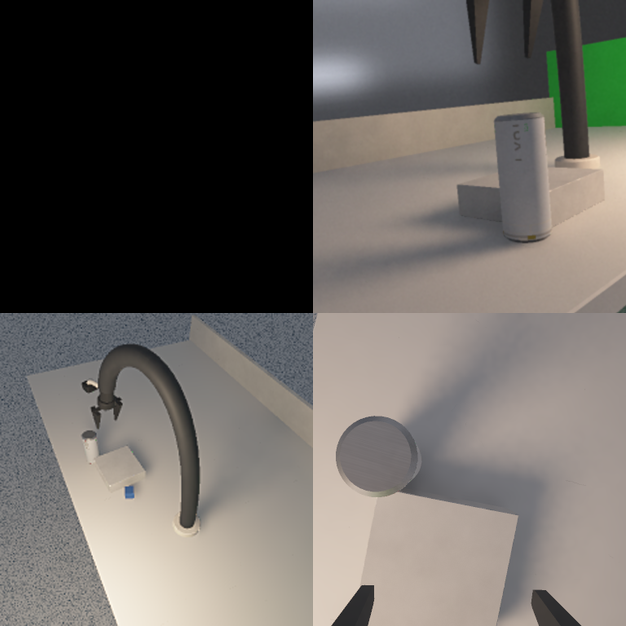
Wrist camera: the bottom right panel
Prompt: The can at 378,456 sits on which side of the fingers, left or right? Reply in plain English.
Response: From what I can see, left.

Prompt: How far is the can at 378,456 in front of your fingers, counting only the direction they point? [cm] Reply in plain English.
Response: The can at 378,456: 7.3 cm.

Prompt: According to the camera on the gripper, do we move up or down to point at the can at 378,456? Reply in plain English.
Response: Shift up, then it points at the can at 378,456.

